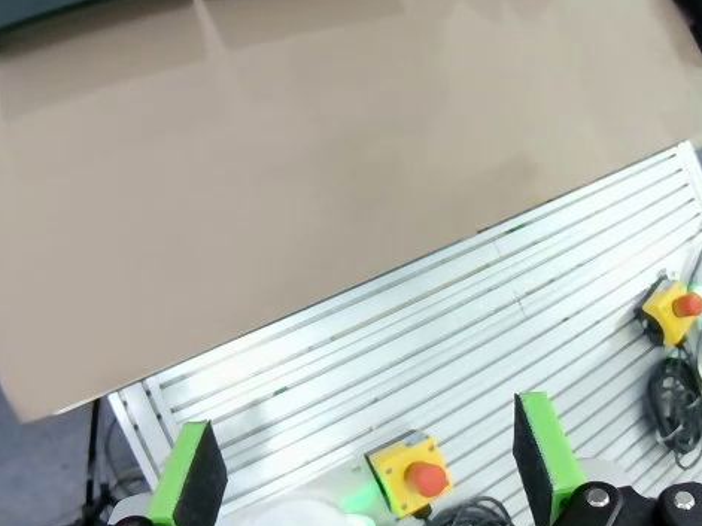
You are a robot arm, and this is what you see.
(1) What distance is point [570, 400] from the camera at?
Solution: about 722 mm
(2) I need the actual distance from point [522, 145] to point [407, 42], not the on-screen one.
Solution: about 178 mm
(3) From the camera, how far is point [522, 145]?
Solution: about 601 mm
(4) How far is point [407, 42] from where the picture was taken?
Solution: about 577 mm
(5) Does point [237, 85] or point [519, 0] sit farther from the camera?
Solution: point [519, 0]
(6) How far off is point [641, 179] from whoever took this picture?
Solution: about 833 mm
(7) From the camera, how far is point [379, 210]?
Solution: about 535 mm
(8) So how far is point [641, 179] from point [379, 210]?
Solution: about 565 mm
